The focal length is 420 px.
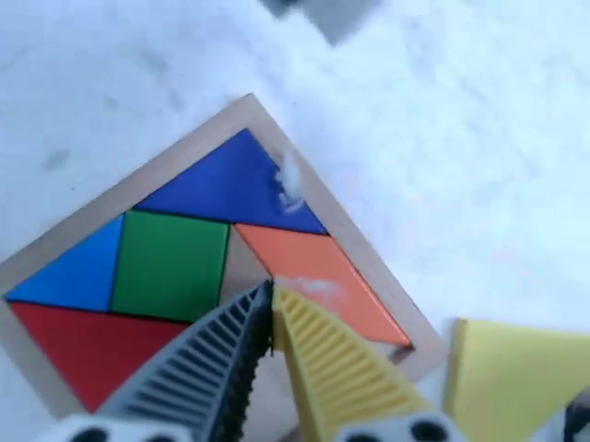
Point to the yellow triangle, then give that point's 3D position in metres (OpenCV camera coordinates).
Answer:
[512, 378], at (0.084, 0.060, 0.162)

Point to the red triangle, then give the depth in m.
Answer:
(88,345), 0.147 m

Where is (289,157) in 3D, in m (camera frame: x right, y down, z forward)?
(-0.002, -0.024, 0.153)

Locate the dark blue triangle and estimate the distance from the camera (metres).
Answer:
(235,189), 0.151 metres

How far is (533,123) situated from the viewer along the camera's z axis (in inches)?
6.59

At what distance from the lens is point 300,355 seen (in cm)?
9.7

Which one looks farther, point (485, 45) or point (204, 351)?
point (485, 45)

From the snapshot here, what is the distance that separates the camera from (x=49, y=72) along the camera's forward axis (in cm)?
15.8

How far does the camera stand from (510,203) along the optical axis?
166mm

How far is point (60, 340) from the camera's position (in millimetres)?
147

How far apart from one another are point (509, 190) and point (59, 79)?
0.179m

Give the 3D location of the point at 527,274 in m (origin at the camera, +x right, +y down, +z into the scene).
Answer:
(0.092, 0.021, 0.166)

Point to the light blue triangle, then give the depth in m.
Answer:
(78, 271), 0.147 m

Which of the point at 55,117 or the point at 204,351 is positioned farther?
the point at 55,117

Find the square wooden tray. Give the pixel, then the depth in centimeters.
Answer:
[121, 197], 15.0 centimeters

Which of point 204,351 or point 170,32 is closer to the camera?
point 204,351

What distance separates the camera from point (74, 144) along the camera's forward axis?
15.7cm

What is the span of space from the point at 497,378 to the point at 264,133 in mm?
129

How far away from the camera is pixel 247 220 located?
0.495ft

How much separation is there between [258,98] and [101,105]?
59mm

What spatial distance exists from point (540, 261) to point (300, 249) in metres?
0.096

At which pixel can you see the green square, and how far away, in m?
(171,267), 0.148 m

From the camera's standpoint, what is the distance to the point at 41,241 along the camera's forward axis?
14.7cm
